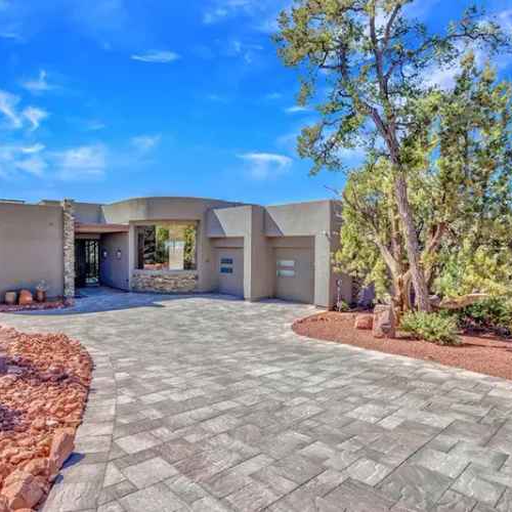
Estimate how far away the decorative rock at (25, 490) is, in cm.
258.2
